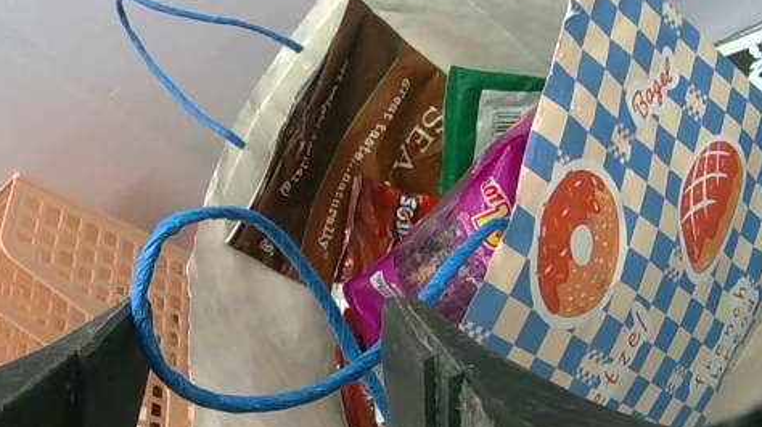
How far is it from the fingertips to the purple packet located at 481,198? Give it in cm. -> About 14.2 cm
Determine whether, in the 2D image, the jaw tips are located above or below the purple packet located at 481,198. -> Below
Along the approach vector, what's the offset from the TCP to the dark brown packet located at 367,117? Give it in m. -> About 0.226 m
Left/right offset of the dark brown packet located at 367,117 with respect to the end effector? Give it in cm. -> Right by 5.3 cm
